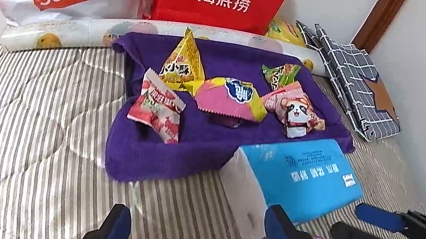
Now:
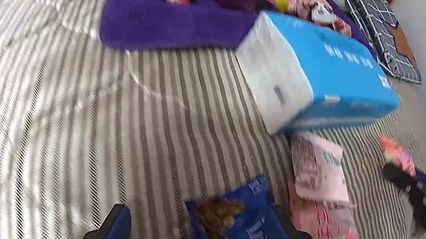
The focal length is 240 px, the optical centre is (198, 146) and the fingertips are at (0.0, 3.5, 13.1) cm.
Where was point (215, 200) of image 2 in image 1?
out of view
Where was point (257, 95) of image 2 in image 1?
[235, 213]
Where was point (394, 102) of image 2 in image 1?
[358, 195]
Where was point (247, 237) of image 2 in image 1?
out of view
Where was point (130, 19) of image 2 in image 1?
[131, 159]
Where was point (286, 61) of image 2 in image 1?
[256, 196]
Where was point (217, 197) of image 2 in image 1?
out of view
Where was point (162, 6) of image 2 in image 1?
[155, 148]
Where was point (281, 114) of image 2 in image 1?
[253, 234]
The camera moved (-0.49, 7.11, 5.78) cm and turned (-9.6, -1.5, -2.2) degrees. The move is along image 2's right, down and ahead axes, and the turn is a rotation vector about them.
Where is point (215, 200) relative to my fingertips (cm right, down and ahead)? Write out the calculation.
In image 1: out of view, so can't triangulate
Depth by eye ≈ 13.2 cm
Right of the camera = (x − centre x) × depth ÷ focal length = (215 − 198) × 13.2 ÷ 240 = 0.9 cm
Down from the camera = (y − centre y) × depth ÷ focal length = (200 − 146) × 13.2 ÷ 240 = 3.0 cm
From the fingertips = (right, down, depth) − fingertips = (0.9, 3.0, 13.2) − (0.0, 3.5, 13.1) = (0.9, -0.5, 0.1) cm
Is that point where the fingertips would close? yes
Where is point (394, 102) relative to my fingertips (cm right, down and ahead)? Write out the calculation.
In image 1: (358, 195)
Lens distortion: too large to triangulate
Depth by eye ≈ 17.9 cm
Right of the camera ≈ 19.9 cm
Down from the camera ≈ -4.6 cm
From the fingertips = (right, down, depth) − fingertips = (19.9, -4.6, 17.9) − (0.0, 3.5, 13.1) = (19.9, -8.1, 4.8) cm
Is that point where the fingertips would close? no
